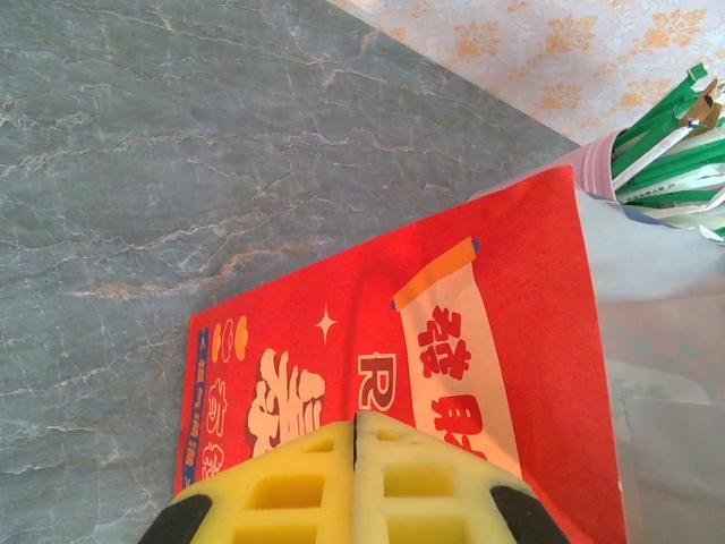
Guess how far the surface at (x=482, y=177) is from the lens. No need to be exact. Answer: approximately 49 cm
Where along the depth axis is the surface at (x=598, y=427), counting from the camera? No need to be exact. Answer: approximately 7 cm
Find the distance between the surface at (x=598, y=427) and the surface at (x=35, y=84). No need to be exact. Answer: approximately 35 cm
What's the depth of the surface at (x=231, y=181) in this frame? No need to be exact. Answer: approximately 34 cm
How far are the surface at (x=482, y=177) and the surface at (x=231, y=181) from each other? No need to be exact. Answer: approximately 28 cm
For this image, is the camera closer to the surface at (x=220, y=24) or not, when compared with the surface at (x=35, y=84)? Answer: no
